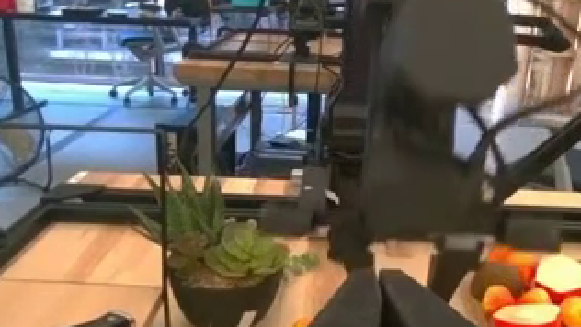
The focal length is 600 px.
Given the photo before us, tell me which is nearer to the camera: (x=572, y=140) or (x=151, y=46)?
(x=572, y=140)

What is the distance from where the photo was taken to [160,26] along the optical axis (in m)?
3.64

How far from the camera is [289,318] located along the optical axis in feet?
1.78

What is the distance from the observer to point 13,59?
3939 mm

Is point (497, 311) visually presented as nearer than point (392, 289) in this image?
No

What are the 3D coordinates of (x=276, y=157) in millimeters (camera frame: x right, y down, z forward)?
(-60, -29, 2900)

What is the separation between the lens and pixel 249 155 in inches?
113.22

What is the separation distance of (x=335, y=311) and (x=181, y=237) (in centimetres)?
43.4

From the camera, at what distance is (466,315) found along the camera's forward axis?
551mm

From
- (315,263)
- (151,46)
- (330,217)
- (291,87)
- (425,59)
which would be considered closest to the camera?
(425,59)

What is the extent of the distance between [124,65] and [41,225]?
11.071 feet

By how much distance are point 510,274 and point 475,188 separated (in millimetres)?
299

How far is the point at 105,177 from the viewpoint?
886mm

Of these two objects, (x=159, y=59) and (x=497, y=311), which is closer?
(x=497, y=311)

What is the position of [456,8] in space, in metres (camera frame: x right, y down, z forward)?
(0.084, -0.078, 0.298)

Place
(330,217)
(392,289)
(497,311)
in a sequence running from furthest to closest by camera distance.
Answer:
(497,311) → (330,217) → (392,289)

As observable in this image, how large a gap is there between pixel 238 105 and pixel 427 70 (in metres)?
2.52

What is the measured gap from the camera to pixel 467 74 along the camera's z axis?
0.29 m

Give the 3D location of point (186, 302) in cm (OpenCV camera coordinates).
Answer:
(-8.6, 11.7, 50.3)

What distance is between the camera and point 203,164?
6.588ft

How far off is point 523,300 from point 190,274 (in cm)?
30.7

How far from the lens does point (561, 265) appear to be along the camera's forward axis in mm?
582

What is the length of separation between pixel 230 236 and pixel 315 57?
1513 mm
